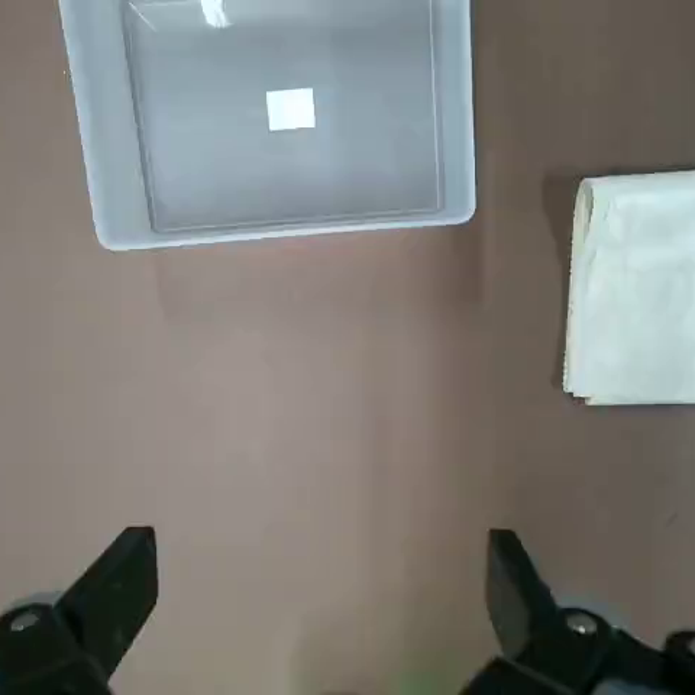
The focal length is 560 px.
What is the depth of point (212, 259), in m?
0.579
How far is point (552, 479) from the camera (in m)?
0.621
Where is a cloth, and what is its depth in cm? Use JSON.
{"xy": [692, 285], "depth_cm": 56.4}
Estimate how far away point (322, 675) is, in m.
0.671
